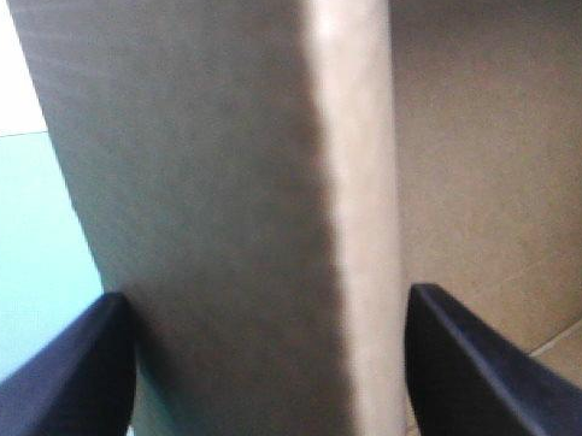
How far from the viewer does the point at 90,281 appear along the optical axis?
0.46m

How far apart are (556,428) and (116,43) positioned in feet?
0.24

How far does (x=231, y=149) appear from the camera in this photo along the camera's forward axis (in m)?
0.07

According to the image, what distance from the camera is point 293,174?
6.0 centimetres

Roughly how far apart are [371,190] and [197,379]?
2.20 inches

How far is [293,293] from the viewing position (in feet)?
0.22

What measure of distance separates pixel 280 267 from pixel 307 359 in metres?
0.01

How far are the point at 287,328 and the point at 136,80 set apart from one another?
0.126ft

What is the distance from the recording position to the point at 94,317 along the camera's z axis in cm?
10.2

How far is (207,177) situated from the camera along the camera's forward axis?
7.3 cm

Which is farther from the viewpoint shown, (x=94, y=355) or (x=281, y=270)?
(x=94, y=355)

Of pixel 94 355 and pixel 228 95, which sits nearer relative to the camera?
pixel 228 95

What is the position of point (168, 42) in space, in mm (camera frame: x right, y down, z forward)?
(-14, -21, 69)

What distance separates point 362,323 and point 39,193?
493mm

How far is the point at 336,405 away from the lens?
0.236 ft

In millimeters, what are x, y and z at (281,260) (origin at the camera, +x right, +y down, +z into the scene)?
(-1, 5, 67)

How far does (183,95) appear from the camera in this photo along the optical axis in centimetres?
7.0

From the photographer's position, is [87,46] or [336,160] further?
[87,46]

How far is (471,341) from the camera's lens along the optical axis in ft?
0.31

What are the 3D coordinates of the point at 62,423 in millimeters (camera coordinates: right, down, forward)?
(-30, 27, 81)

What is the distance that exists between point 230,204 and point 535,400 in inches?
1.82
